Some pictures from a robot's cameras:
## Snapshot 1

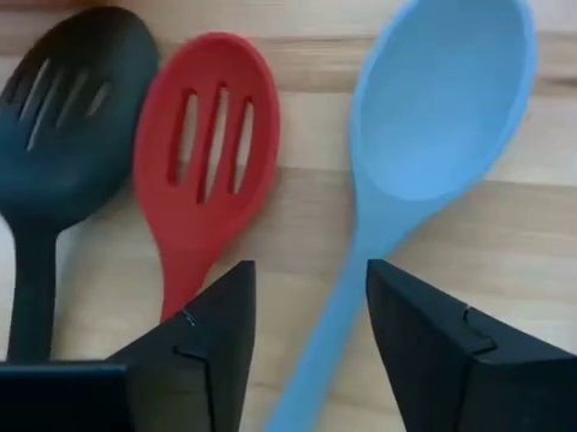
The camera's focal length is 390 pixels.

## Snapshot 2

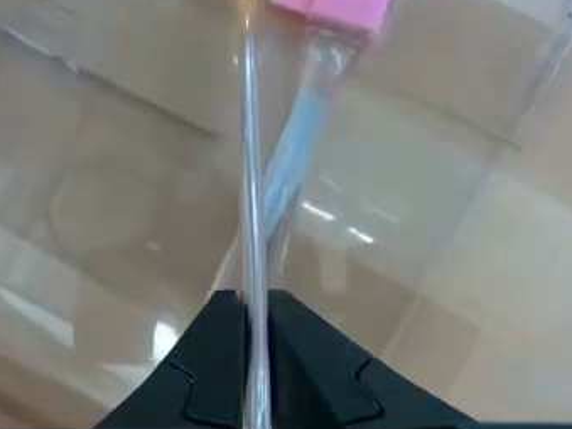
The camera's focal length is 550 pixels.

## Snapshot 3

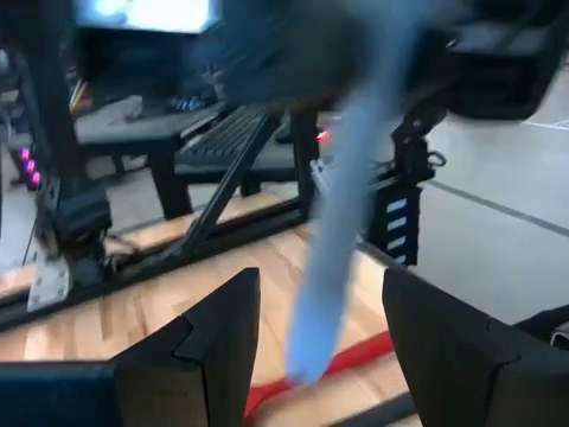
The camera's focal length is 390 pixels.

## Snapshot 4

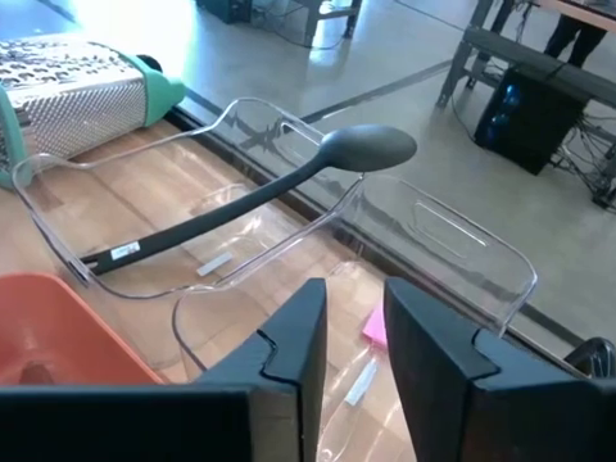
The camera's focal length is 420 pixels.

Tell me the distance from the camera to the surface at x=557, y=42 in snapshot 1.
14.8cm
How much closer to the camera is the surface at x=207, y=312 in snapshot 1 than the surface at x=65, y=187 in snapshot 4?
37.7cm
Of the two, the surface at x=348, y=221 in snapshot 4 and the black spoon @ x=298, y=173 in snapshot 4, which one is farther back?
The surface at x=348, y=221 in snapshot 4
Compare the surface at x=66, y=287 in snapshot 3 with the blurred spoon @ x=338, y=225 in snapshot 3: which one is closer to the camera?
The blurred spoon @ x=338, y=225 in snapshot 3
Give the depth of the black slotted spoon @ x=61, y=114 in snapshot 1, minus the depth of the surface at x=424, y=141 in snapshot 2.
-2.3cm
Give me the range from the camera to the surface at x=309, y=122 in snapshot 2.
16.7cm
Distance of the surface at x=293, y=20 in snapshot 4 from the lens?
337.2cm
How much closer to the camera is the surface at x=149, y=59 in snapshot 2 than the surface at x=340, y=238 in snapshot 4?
30.5cm
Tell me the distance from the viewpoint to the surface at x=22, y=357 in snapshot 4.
30.3cm
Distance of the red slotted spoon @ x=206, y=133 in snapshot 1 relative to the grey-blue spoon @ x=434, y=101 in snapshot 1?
8.7cm
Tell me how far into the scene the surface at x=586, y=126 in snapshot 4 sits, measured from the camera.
257.2cm
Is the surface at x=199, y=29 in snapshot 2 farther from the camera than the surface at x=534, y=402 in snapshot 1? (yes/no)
Yes
